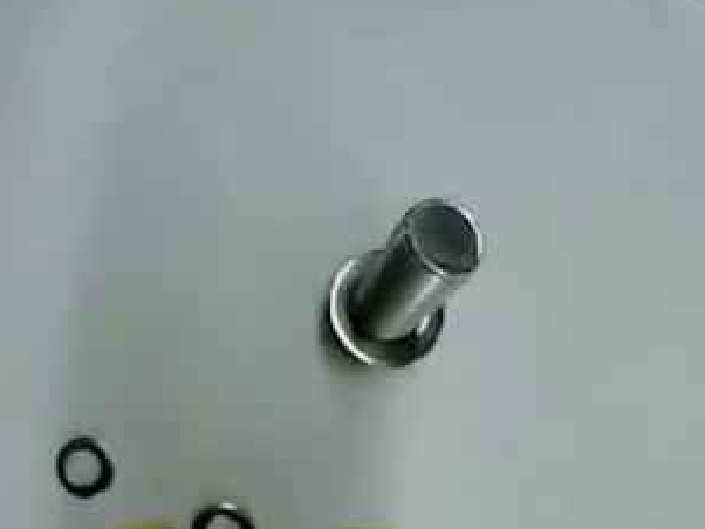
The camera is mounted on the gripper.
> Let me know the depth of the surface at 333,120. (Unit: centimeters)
It's 19.4cm away.
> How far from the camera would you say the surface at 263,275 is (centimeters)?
Around 16.2cm.
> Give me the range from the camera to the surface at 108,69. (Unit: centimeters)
Maybe 18.6cm.
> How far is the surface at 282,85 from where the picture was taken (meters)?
Close to 0.196m.
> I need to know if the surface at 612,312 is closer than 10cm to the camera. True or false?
false
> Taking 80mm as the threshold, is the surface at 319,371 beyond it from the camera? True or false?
true
